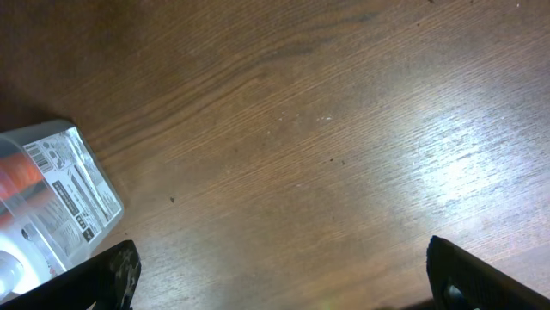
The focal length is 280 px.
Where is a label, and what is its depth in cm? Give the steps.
Position in the image: (60, 155)
Edges: (49, 136), (104, 227)
Size in pixels = sqrt((104 - 49)**2 + (227 - 136)**2) = 106 px
True size ~ 8.8 cm
Depth = focal length * true size / size in pixels = 280 * 8.8 / 106 = 23.2 cm
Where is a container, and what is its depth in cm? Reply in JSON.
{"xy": [62, 207], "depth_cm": 20.8}
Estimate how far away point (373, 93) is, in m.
0.244
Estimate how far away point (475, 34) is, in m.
0.224
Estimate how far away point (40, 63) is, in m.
0.245
